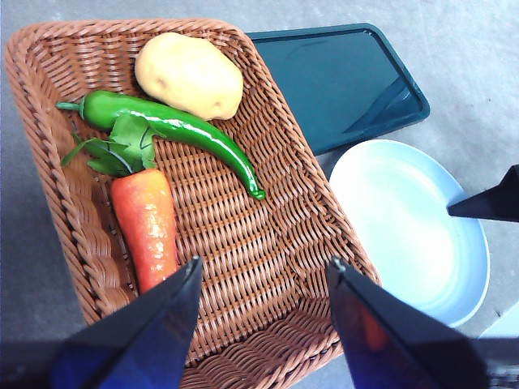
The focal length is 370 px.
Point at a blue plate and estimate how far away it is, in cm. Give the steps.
Pixel: (430, 257)
Endpoints: (372, 140), (466, 319)
Apparent size = sqrt((466 - 372)**2 + (319 - 140)**2) = 202 px
Real size ~ 20.2 cm
Depth = focal length * real size / apparent size = 370 * 20.2 / 202 = 37.0 cm
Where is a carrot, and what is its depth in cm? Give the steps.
Pixel: (141, 194)
Endpoints: (124, 237), (174, 221)
Apparent size = sqrt((174 - 124)**2 + (237 - 221)**2) = 52 px
Real size ~ 3.5 cm
Depth = focal length * real size / apparent size = 370 * 3.5 / 52 = 24.9 cm
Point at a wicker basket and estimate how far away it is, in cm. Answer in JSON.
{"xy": [249, 335], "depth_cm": 9.2}
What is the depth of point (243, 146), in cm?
35.1
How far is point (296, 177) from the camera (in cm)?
31.7
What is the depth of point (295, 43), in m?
0.461
